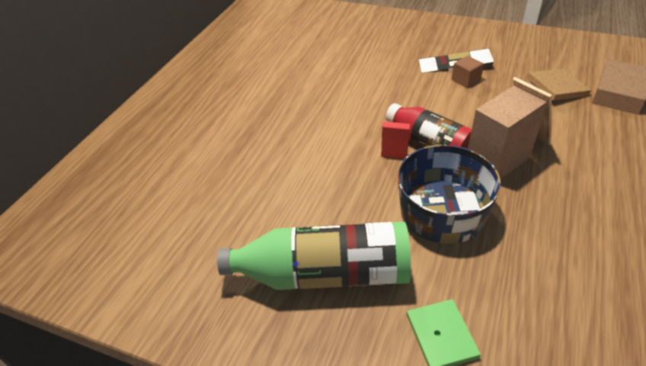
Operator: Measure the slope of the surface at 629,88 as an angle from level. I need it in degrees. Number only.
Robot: 0
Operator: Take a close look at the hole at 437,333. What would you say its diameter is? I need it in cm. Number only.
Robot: 0.7
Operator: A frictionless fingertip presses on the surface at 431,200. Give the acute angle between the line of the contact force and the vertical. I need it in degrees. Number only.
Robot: 0
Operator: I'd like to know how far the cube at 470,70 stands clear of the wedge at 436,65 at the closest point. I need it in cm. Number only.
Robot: 0.4
